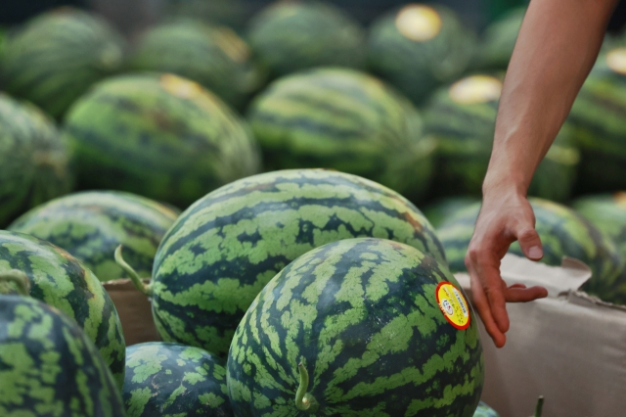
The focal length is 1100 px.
How far is the dried watermelon stem at pixel 133,274 from me, looking through this camera? Approximately 45 inches.
What's the depth to the small watermelon at pixel 265,243? Approximately 43 inches.
Say how far the dried watermelon stem at pixel 133,274 is from the small watermelon at pixel 265,243. Approximately 6 inches.
